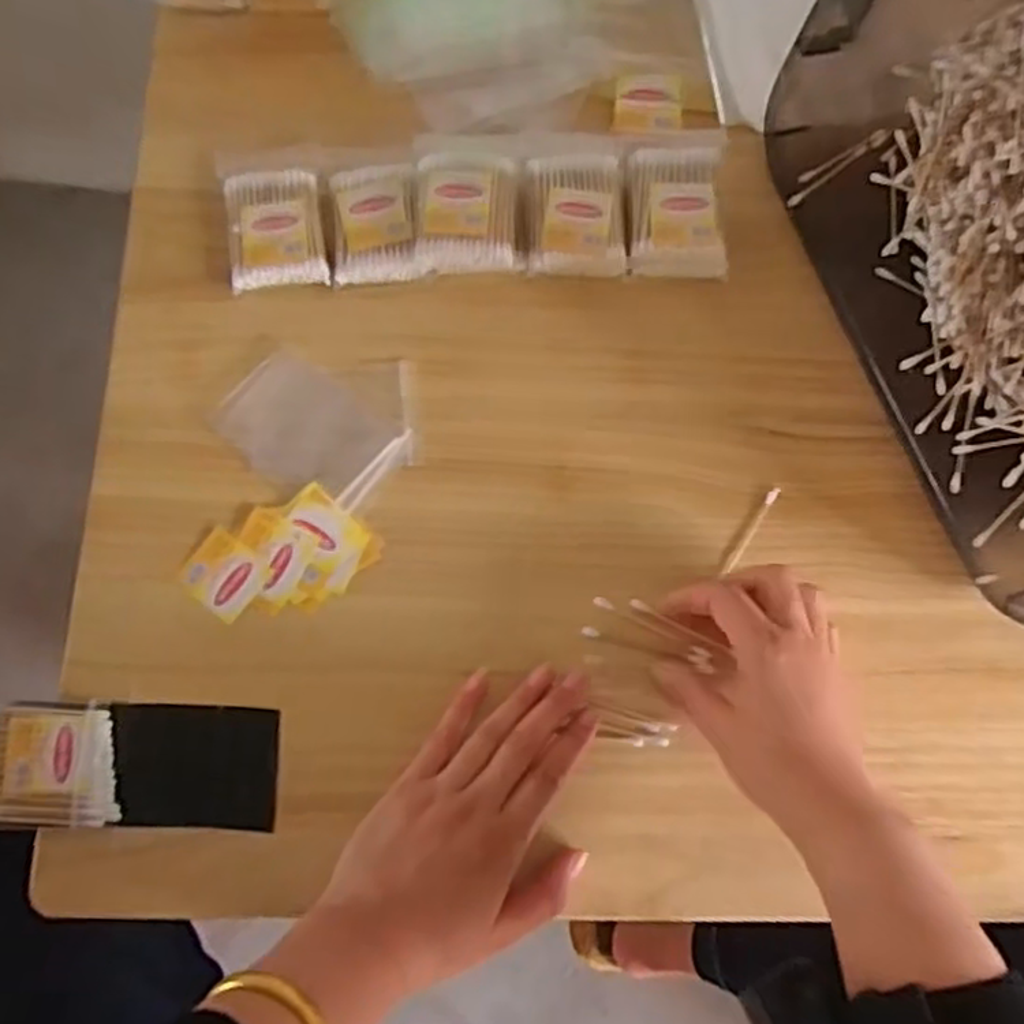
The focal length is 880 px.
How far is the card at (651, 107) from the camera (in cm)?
56.9
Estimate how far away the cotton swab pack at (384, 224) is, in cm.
54.7
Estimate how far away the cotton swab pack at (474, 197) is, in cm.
54.4
